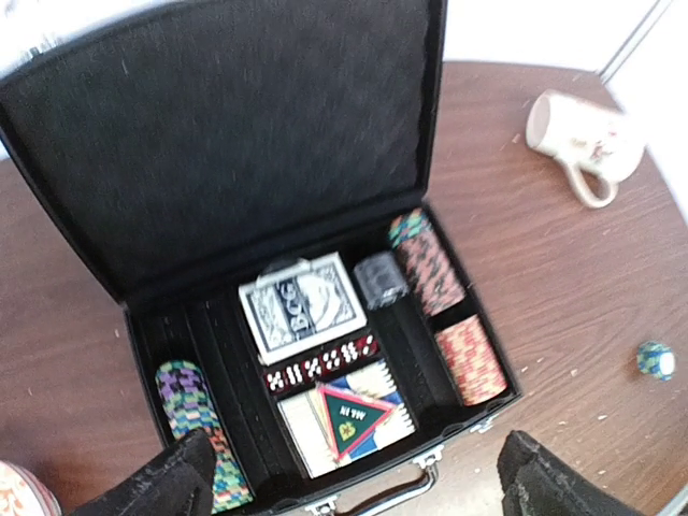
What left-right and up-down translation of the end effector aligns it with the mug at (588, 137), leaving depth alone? Approximately 28.3 cm to the right and 8.5 cm up.
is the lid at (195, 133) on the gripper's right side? No.
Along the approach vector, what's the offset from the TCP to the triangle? Approx. 13.3 cm.
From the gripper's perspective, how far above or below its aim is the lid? The lid is 8.0 cm up.
